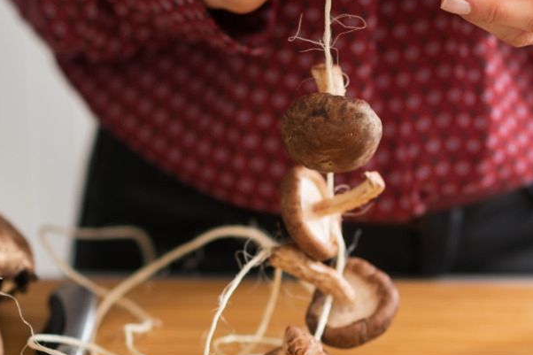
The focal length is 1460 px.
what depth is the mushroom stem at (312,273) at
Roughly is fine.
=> approximately 679 mm
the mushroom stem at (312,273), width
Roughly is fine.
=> approximately 11 mm
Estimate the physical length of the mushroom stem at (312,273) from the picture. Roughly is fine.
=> approximately 43 mm
